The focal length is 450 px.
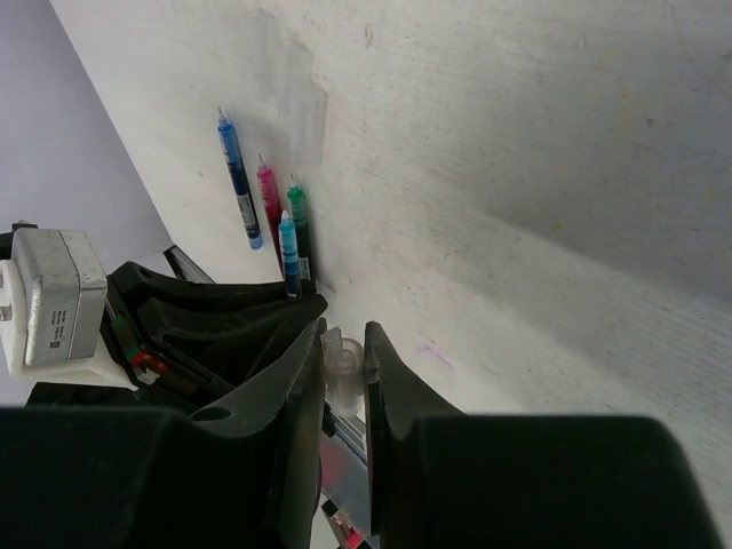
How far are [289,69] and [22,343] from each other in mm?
158

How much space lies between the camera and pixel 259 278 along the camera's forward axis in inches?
17.06

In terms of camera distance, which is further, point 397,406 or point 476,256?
point 476,256

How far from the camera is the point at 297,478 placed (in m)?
0.080

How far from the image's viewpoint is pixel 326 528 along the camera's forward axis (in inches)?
40.48

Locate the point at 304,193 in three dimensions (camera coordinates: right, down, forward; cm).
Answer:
(-3.6, -5.1, 26.3)

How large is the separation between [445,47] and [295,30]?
0.081m

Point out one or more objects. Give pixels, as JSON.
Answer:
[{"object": "clear cap", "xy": [342, 370]}]

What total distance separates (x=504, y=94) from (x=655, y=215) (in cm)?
5.4

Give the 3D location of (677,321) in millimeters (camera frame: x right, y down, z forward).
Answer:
(91, 12, 130)

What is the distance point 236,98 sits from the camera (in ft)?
0.864

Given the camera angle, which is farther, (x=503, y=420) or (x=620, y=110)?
(x=620, y=110)

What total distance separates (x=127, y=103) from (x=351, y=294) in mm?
346

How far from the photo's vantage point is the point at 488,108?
0.454 feet

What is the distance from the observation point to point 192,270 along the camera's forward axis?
0.718 metres

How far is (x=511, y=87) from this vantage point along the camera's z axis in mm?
129

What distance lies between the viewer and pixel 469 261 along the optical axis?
18.6cm

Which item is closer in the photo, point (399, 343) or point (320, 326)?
point (320, 326)
